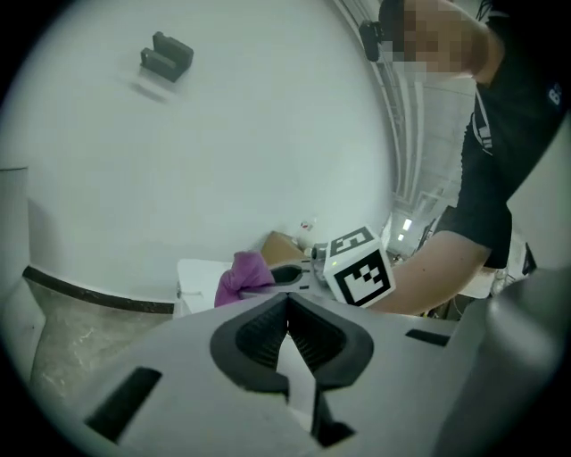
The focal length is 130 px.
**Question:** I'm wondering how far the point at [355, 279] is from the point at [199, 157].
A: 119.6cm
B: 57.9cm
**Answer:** B

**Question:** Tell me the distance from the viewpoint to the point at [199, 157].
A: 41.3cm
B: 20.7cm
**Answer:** A

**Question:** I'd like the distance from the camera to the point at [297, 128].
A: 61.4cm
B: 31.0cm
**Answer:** A

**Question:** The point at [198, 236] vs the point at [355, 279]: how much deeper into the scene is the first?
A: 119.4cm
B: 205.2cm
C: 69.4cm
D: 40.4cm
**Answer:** D

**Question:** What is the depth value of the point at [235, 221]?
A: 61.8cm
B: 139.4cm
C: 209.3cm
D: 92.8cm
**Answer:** A

